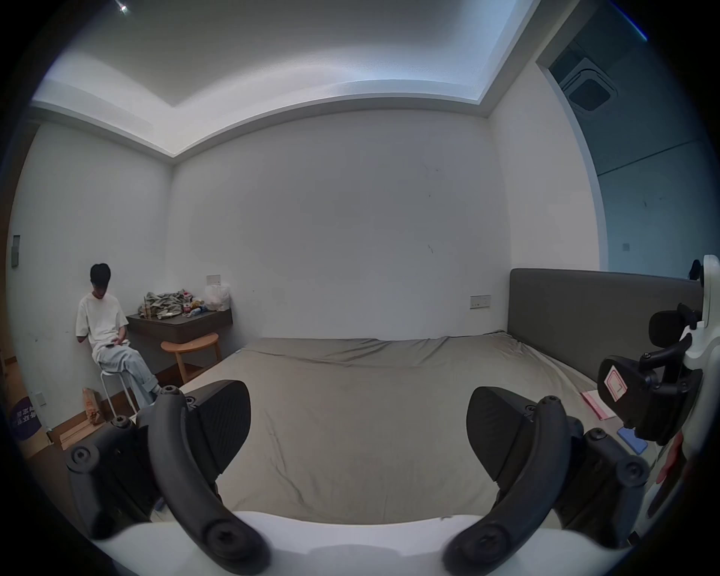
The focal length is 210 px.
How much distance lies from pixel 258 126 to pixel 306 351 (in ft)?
6.530

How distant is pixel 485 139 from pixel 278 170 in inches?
69.78

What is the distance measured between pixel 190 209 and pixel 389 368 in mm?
2283

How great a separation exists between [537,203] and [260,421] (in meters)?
1.875

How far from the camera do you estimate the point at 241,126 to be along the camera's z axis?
54.05 inches

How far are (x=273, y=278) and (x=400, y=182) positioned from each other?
1199mm

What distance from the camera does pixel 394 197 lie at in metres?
1.435

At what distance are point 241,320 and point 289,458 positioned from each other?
1428 mm

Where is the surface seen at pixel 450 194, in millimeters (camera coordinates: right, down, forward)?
(673, -698, 1398)

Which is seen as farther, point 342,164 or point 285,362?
point 342,164

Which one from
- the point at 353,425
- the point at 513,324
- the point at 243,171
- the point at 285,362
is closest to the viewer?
the point at 353,425

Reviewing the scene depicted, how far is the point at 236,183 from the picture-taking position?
153.0 centimetres

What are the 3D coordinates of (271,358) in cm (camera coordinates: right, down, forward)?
(-55.1, 43.6, 120.6)

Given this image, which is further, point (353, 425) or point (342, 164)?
point (342, 164)

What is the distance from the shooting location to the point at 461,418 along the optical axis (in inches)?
23.91

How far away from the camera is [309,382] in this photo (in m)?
0.939

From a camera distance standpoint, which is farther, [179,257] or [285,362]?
[179,257]

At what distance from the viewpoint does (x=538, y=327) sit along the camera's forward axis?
1.008 metres

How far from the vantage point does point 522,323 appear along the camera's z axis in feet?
3.905

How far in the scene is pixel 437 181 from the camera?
1.398 m

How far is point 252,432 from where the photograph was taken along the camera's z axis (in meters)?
0.558

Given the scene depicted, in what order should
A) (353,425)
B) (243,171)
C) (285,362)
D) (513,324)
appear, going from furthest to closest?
(243,171) → (513,324) → (285,362) → (353,425)

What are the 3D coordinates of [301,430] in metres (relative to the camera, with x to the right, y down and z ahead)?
(-0.200, 0.481, 0.600)
